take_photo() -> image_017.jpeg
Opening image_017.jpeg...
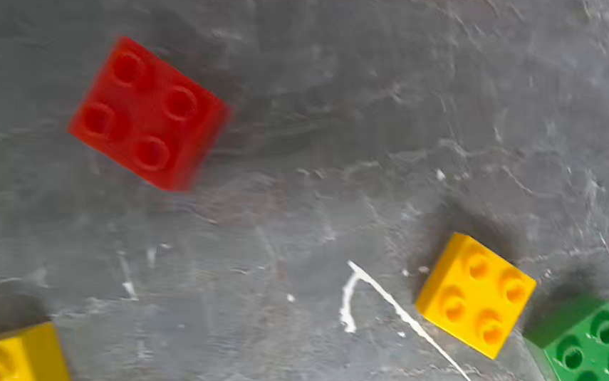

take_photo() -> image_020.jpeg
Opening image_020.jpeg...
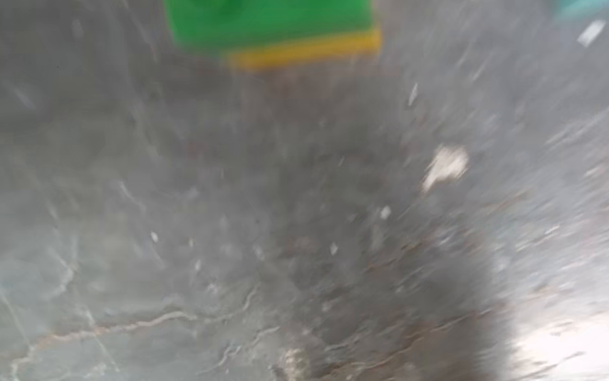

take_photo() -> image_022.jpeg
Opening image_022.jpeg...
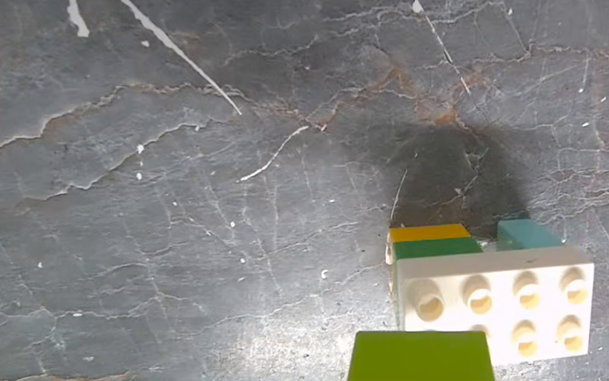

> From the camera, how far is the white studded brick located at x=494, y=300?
5.5 inches
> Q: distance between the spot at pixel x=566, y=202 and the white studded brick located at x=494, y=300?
3.2 inches
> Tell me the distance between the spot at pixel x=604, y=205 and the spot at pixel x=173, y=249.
7.2 inches
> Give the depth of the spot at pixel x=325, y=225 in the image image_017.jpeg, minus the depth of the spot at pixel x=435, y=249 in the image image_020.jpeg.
2.4 inches
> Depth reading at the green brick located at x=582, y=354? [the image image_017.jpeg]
6.0 inches
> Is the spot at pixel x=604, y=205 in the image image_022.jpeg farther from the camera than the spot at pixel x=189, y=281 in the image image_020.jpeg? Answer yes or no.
yes
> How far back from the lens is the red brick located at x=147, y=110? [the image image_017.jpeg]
6.4 inches
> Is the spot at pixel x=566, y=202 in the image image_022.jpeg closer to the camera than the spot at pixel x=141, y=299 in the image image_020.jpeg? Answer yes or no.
no
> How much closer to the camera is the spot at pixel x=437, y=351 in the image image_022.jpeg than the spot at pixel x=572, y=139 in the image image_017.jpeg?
3.2 inches
